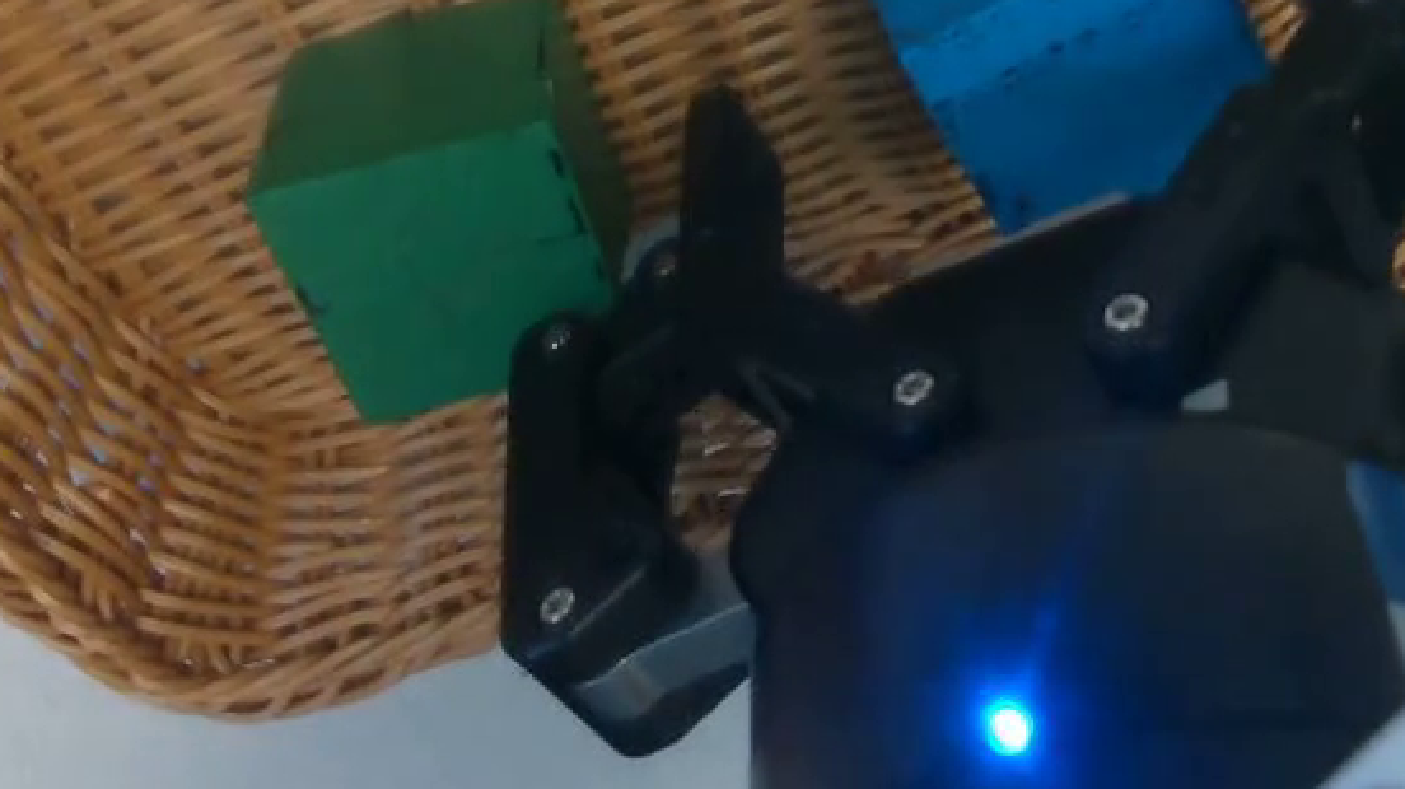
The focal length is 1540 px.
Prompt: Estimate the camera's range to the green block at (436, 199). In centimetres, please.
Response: Around 24.4 centimetres.

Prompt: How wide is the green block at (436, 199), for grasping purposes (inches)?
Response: Somewhere near 2.5 inches.

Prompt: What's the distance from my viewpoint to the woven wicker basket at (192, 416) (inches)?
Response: Looks like 12.7 inches.

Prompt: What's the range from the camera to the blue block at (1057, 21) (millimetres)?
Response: Around 237 millimetres.

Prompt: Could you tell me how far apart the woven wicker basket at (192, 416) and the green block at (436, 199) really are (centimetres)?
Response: Looks like 11.2 centimetres.

